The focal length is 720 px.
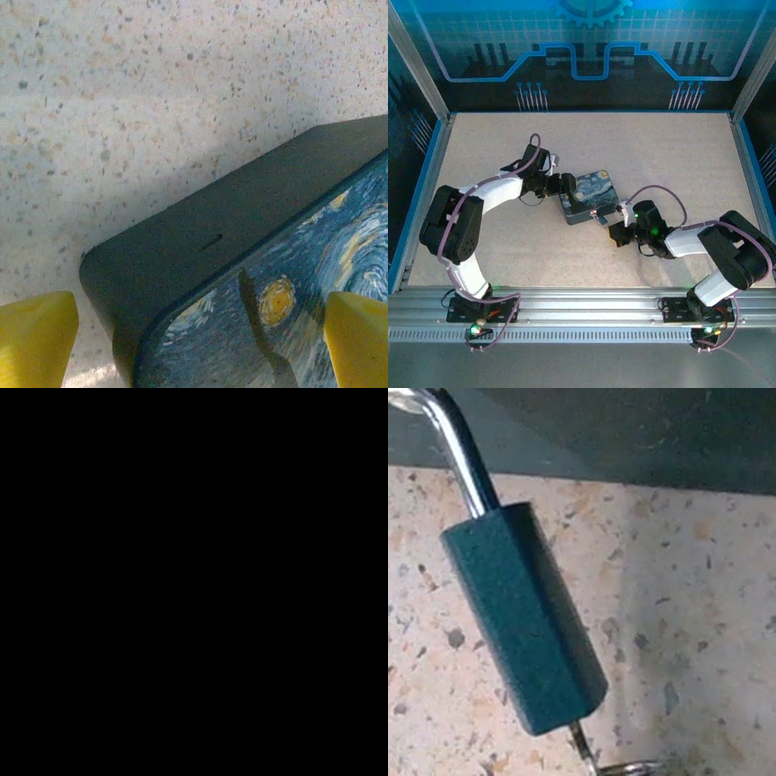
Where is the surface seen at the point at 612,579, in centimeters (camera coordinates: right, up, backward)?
(0.5, 0.0, -11.5)

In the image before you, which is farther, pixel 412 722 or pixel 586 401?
pixel 412 722

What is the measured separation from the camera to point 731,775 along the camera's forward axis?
3.80 inches

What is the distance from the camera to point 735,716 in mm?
98

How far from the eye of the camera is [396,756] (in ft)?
0.41

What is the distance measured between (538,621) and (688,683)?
32mm

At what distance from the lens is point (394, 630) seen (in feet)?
0.44

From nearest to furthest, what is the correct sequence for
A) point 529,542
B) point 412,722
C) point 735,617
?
point 529,542 < point 735,617 < point 412,722

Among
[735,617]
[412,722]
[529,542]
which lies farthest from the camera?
[412,722]

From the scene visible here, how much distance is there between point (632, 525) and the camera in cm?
11.6

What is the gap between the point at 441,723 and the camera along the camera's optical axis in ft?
0.40

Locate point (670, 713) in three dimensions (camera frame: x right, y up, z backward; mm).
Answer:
(13, -19, -103)

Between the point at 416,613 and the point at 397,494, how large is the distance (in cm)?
2.7

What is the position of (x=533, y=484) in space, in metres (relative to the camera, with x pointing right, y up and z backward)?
(-0.009, 0.017, -0.128)

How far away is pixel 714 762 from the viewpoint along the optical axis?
9.8 cm

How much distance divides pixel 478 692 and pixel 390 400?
53 mm

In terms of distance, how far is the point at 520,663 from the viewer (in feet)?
0.27

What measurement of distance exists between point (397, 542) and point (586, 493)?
0.04 metres

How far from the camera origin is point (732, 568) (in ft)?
0.34

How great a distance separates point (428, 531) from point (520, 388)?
5.3 centimetres

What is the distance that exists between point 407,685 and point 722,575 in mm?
60
